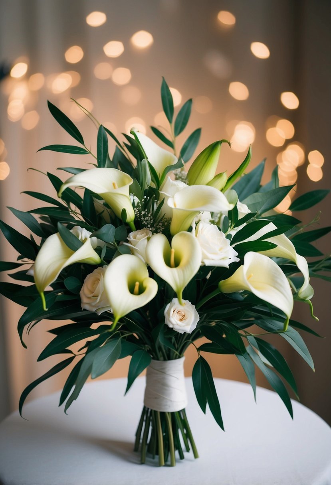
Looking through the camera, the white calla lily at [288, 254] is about 105 centimeters away.
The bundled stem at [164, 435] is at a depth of 119 centimeters.
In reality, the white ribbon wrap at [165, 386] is 7 centimeters wide.
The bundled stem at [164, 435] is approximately 11 centimeters in width.
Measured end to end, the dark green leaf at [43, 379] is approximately 12 centimeters.
